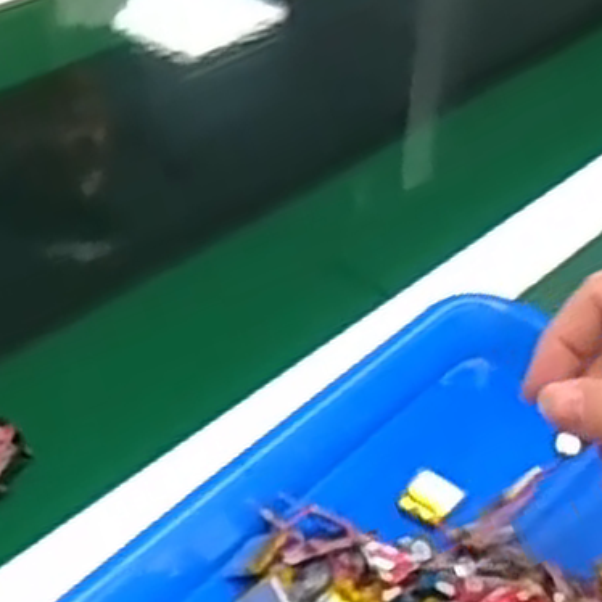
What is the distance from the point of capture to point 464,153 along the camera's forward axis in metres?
1.326

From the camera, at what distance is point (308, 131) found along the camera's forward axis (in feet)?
4.399

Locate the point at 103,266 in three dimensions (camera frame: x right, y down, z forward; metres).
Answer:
(-0.223, -0.040, 1.368)

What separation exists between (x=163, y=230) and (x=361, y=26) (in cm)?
31.9

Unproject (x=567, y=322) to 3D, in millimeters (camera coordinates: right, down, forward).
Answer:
(87, 7, 398)

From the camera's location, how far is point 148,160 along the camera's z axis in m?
1.348

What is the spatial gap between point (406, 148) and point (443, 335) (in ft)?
2.717

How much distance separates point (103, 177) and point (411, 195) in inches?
13.54

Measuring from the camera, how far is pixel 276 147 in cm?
134.8

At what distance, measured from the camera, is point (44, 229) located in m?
1.339

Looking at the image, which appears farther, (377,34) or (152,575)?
(377,34)

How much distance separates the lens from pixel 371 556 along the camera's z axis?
16.96 inches

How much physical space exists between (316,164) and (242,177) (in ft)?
0.279

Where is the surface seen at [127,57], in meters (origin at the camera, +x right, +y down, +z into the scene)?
(-0.188, -0.265, 1.303)

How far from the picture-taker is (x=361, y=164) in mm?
1353

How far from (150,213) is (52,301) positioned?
14.8 cm

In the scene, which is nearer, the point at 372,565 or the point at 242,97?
the point at 372,565

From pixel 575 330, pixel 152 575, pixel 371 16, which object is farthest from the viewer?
pixel 371 16

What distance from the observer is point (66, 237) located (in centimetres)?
134.9

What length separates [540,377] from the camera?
40.4 centimetres

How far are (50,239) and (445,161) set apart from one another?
1.465 feet

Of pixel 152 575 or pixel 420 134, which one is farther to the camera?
pixel 420 134

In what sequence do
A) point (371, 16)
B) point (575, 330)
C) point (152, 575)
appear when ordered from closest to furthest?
point (575, 330) → point (152, 575) → point (371, 16)
